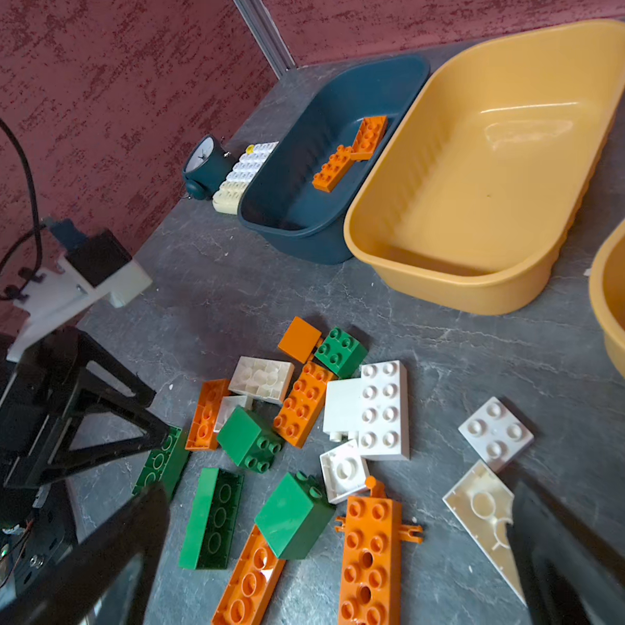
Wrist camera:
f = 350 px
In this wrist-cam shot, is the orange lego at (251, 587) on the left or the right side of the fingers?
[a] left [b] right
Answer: a
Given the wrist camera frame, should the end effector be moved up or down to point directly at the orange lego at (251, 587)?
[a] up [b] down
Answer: b
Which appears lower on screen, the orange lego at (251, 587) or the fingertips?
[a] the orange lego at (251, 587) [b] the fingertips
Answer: a
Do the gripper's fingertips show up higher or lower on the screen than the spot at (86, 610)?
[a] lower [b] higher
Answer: b
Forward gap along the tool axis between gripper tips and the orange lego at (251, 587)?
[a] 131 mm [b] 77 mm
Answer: b
